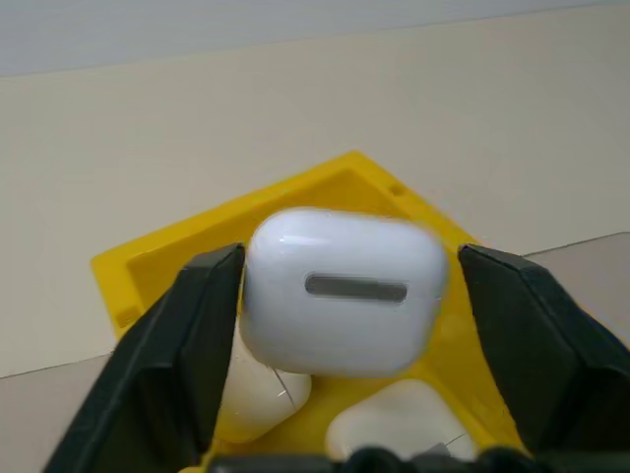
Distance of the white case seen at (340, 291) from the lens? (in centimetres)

9.0 cm

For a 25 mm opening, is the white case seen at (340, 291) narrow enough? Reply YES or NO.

NO

